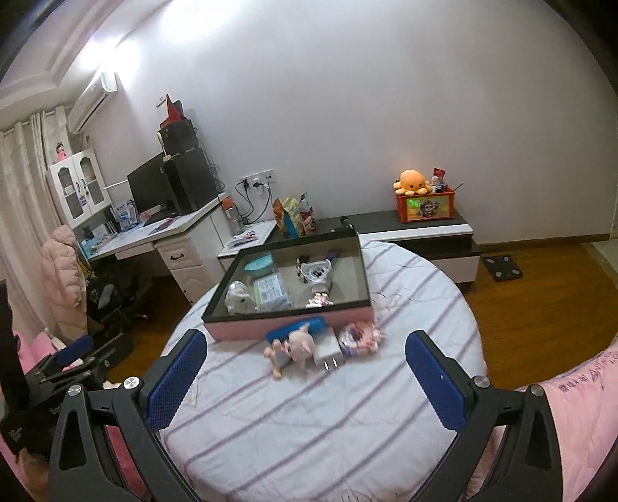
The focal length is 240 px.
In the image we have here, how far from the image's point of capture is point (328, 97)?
1102 millimetres

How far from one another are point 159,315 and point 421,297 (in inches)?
82.07

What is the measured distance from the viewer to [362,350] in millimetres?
296

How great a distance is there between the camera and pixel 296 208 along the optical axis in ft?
4.369

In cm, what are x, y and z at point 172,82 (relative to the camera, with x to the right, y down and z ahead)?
(-94.0, -129.9, 111.7)

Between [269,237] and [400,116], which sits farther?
[269,237]

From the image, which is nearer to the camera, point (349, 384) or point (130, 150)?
point (349, 384)

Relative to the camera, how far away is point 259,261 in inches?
20.74

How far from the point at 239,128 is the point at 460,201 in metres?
1.490

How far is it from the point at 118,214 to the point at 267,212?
5.422 feet

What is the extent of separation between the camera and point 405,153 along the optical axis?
3.920ft

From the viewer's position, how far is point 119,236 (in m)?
1.727

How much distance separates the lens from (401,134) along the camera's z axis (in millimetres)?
1138

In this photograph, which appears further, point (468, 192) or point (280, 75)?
point (468, 192)

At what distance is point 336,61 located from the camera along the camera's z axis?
0.963m

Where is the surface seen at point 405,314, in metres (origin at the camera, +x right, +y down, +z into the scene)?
(0.156, 0.077, 0.340)

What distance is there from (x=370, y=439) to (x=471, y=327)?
214 mm
